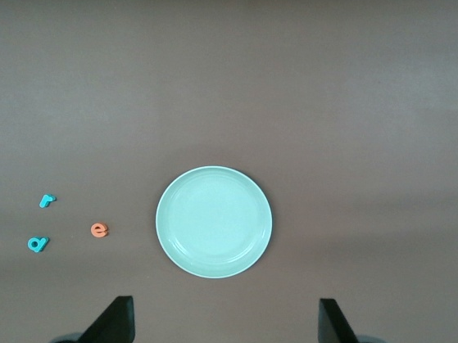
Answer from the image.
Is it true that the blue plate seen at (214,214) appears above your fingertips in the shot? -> Yes.
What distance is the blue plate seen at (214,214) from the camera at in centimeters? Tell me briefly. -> Somewhere near 56.1 centimeters.
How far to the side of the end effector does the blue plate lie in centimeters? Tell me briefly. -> From here, 4.9 centimeters left.
